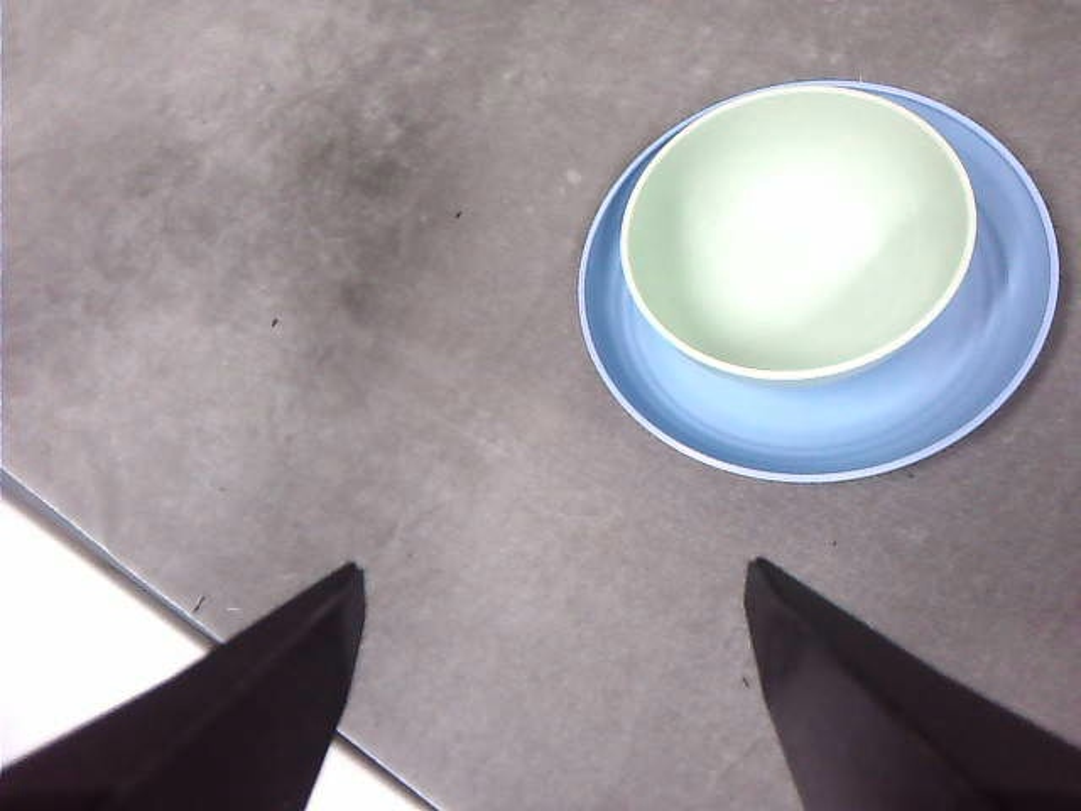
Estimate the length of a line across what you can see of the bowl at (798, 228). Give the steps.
Actual size: about 13.9 cm
Edge pixels: (620, 232), (975, 232)
Size in pixels = 975 - 620 = 355 px
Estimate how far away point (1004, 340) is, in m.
0.315
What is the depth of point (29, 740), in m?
0.383
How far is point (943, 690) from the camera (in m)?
0.082
